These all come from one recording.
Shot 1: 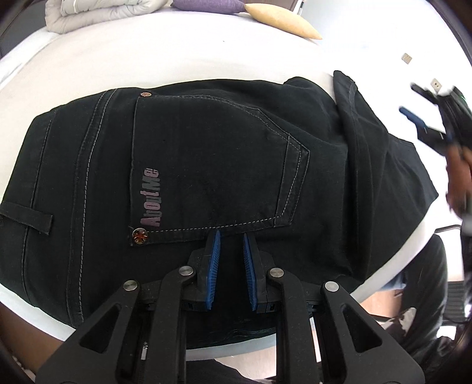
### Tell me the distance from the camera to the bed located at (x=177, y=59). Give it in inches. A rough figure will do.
10 in.

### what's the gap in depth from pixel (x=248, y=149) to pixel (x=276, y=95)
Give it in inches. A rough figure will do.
1 in.

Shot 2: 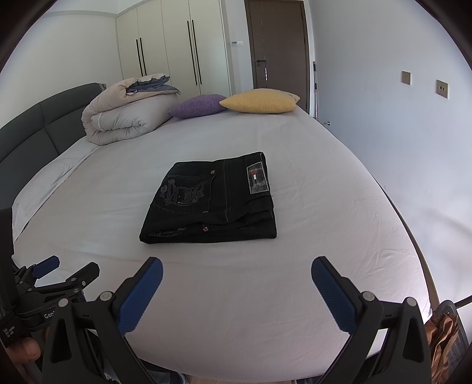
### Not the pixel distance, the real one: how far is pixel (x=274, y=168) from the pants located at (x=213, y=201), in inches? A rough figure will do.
8 in.

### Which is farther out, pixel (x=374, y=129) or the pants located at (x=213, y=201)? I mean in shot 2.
Pixel (x=374, y=129).

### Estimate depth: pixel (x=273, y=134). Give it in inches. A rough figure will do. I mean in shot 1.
6 in.

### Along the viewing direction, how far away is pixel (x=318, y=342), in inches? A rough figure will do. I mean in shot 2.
7 in.

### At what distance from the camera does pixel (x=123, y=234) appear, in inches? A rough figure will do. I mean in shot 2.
14 in.

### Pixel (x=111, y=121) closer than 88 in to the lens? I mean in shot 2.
Yes.

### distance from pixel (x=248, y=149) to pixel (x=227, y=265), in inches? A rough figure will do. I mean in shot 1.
4 in.

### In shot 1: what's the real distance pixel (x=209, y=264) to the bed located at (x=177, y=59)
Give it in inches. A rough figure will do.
13 in.

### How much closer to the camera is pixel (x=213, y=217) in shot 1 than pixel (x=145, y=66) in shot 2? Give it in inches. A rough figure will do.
79 in.

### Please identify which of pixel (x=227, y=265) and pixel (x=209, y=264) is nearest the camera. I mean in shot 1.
Pixel (x=209, y=264).

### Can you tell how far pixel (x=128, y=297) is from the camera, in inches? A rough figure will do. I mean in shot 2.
3 in.

